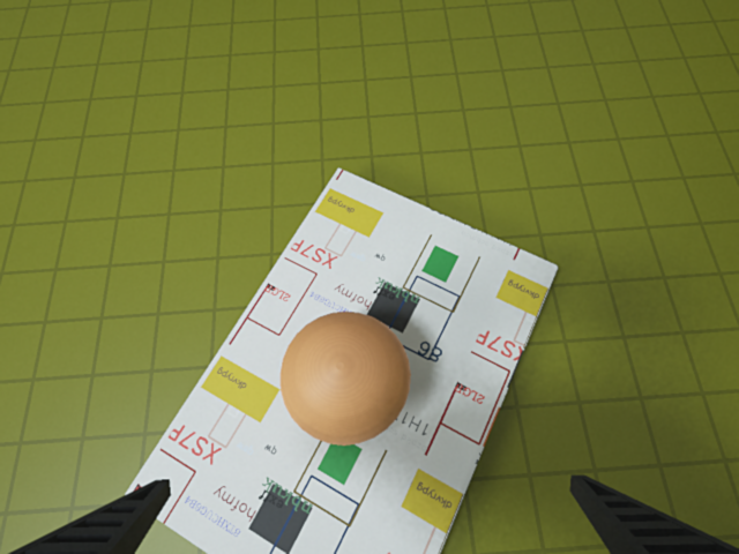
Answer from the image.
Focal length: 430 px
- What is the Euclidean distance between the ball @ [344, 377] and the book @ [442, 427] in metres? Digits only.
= 0.073
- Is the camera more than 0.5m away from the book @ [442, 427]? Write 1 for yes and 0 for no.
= 0
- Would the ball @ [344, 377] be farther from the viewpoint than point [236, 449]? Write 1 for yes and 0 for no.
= 0
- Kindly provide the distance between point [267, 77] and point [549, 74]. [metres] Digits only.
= 0.200
